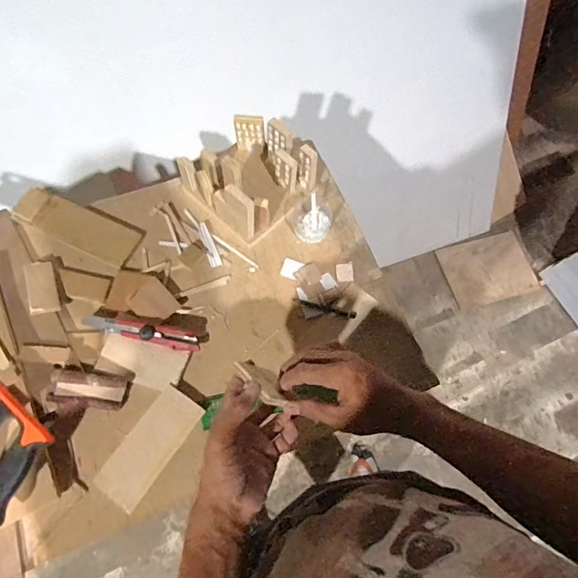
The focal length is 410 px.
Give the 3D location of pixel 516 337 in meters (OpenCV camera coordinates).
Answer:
(0.831, 0.179, 1.496)

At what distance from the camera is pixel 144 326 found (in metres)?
0.645

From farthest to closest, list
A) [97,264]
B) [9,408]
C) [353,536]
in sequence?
[97,264]
[9,408]
[353,536]

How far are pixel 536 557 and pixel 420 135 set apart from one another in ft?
4.325

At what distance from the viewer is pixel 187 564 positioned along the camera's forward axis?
0.366 metres

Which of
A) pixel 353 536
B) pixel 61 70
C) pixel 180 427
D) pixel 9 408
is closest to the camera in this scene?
pixel 353 536

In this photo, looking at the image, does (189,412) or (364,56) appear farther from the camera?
(364,56)

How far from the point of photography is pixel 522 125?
1885mm

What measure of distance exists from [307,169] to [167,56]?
1.883 ft

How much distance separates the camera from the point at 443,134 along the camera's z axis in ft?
4.549

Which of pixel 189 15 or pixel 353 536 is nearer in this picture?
pixel 353 536

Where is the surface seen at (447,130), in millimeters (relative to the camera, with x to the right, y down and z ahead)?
(530, -530, 1380)

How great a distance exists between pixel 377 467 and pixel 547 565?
112.2 cm

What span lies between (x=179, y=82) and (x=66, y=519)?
38.32 inches

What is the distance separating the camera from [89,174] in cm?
103.9

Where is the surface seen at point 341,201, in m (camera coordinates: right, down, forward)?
(0.099, -0.165, 0.779)

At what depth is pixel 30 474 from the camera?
1.823 feet

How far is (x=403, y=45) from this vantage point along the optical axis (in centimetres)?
114.3

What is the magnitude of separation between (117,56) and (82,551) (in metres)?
1.309

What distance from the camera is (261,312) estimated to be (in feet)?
2.275

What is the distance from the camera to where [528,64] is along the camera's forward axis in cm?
167.2

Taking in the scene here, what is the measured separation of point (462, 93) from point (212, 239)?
103.9 cm

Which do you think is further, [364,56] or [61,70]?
[364,56]
